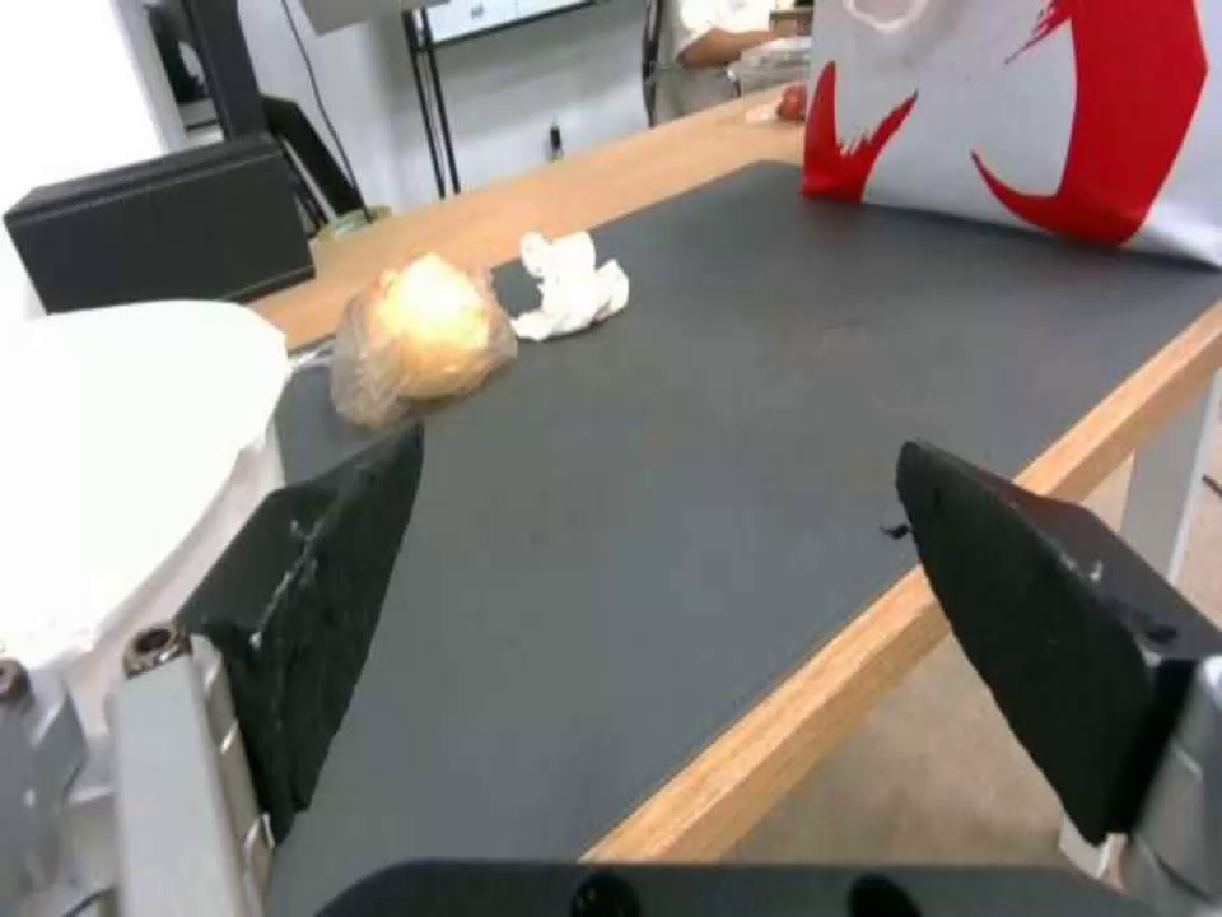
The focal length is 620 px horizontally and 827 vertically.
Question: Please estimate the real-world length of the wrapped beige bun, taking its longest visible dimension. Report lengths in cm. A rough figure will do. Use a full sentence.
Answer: At its longest, the wrapped beige bun measures roughly 10 centimeters.

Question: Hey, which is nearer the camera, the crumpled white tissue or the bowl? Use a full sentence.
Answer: For the crumpled white tissue versus the bowl, closer to the camera is the bowl.

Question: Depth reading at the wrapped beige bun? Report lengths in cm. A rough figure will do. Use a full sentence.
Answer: In this image, the depth of the wrapped beige bun is roughly 34 centimeters.

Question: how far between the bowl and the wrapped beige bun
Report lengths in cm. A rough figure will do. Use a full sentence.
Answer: The actual distance between the bowl and the wrapped beige bun is close to 14 centimeters.

